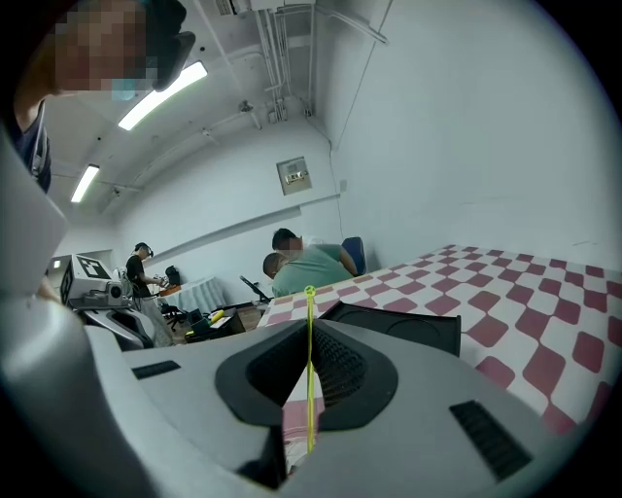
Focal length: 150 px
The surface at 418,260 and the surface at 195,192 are 330 cm apart.
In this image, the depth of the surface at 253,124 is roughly 209 cm.
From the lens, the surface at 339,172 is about 215 cm away.
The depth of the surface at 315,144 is 221 cm.
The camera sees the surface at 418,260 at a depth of 62 cm.
